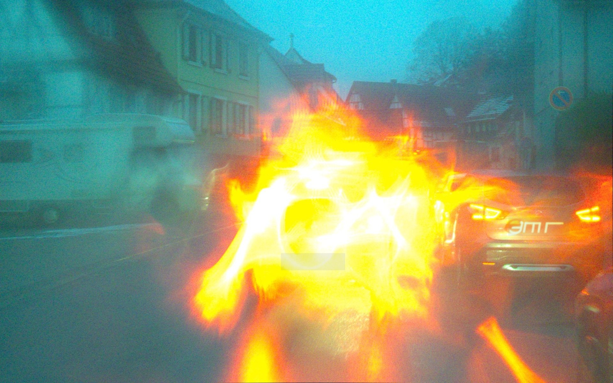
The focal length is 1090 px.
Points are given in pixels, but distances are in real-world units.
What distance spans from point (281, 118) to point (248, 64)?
19988 mm

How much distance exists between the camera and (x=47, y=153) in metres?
29.7

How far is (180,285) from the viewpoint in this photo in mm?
14064

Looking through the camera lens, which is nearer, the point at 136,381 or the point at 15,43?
the point at 136,381

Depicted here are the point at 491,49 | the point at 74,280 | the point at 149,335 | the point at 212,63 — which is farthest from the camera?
the point at 212,63

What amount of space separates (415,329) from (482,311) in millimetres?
2610

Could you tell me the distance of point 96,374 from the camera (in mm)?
8149

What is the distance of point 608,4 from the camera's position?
3196 centimetres

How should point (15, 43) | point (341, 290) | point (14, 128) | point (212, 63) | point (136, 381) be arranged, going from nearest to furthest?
point (136, 381), point (341, 290), point (14, 128), point (15, 43), point (212, 63)

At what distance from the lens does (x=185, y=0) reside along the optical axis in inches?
1672

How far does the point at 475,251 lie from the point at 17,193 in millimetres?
19354

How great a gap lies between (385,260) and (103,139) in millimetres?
18757

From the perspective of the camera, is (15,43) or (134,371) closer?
(134,371)

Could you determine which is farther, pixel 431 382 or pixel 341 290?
pixel 341 290

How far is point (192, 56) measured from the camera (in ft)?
142

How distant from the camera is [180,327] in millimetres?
11156

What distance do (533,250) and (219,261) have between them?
12.8 ft

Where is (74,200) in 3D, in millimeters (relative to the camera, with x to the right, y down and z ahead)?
(-6216, 351, 29571)

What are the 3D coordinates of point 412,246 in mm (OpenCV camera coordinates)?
(1312, 711, 13274)

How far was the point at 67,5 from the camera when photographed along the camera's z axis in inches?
1420

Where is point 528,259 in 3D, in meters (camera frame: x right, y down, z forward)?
(2.68, 0.85, 13.12)

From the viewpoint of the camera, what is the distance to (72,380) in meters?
7.82

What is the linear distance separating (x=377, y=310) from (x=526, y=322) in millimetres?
2235
